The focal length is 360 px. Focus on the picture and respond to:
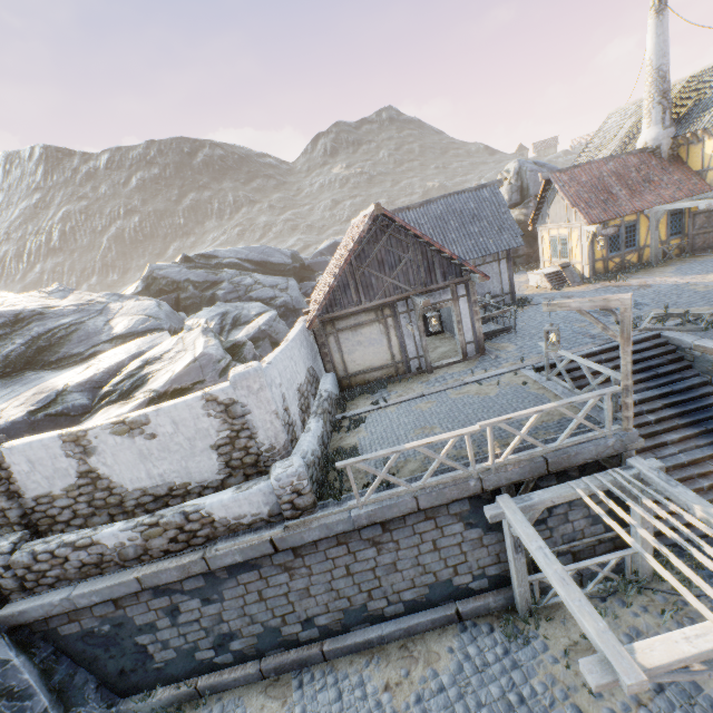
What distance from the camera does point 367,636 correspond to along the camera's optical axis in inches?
312

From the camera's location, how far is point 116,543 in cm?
752

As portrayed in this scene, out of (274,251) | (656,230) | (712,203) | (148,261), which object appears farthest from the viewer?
(148,261)

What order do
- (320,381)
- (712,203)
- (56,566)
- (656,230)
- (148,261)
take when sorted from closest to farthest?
(56,566) → (320,381) → (712,203) → (656,230) → (148,261)

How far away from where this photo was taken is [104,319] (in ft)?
63.0

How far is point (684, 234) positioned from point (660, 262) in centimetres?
196

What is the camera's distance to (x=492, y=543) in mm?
8000

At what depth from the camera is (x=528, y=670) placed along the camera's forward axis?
6.96 meters

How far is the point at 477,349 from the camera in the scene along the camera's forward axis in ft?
43.4

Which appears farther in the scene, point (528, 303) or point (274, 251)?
point (274, 251)

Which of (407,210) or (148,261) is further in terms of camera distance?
(148,261)

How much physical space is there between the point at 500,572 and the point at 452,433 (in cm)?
370

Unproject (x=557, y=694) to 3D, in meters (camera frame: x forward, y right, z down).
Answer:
(6.52, 3.68, 6.18)

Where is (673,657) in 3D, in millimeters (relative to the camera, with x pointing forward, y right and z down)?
(4285, 3810, 3622)

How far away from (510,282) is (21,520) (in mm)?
19828

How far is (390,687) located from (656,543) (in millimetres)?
5791

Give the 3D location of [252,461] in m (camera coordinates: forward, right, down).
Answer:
(8.30, -2.42, 2.45)

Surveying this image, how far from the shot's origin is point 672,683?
627 cm

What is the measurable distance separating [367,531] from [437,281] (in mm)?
8103

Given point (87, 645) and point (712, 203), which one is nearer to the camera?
point (87, 645)

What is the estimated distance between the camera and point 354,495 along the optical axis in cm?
739

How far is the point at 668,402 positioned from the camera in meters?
10.2

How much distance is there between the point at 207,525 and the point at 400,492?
4170 mm
